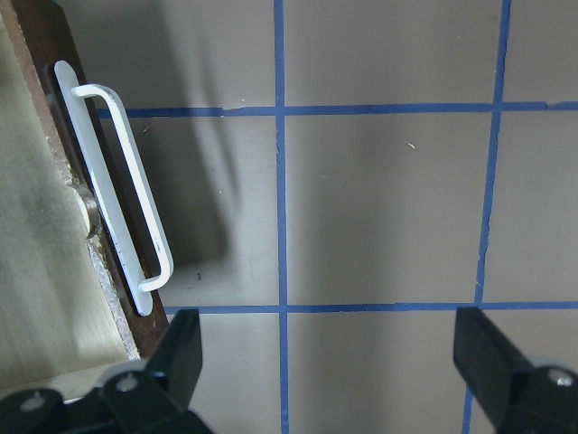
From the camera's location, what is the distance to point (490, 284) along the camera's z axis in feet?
1.680

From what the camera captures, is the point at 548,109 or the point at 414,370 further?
the point at 414,370

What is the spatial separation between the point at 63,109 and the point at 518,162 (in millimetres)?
454

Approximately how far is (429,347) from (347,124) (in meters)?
0.296

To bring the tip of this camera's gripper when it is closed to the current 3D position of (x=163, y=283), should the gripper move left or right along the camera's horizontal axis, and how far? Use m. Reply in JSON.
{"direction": "left", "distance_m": 0.119}

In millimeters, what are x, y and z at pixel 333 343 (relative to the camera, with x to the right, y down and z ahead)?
(47, 160, 530)

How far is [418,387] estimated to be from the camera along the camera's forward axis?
1.786 ft

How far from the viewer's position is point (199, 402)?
1.799 ft

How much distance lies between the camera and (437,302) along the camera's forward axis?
0.517 meters

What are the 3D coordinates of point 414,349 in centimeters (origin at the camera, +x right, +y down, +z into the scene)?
(14.9, 16.9, 53.2)

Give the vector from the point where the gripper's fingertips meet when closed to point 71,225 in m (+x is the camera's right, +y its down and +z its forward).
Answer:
(-0.207, -0.030, 0.208)

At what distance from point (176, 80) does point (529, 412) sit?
17.76 inches

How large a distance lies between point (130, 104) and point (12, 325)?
248 mm

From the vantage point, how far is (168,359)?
11.2 cm

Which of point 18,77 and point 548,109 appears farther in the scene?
point 548,109

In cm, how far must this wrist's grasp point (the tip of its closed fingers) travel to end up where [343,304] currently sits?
36.8

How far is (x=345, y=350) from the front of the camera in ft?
1.745

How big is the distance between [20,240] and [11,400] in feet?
1.075

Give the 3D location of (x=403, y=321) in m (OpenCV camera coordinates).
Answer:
(0.132, 0.131, 0.523)

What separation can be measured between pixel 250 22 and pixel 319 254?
0.875 feet

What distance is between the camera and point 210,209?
0.489 meters

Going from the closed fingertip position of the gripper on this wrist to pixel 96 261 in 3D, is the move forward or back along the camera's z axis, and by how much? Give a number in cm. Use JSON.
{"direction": "forward", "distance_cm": 14.8}

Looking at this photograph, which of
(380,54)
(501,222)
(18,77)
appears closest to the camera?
(18,77)

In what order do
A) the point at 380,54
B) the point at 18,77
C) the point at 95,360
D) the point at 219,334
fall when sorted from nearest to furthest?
1. the point at 18,77
2. the point at 95,360
3. the point at 380,54
4. the point at 219,334

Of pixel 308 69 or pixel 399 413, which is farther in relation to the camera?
pixel 399 413

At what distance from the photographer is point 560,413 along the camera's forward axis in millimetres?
87

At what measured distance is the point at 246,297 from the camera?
51.5 cm
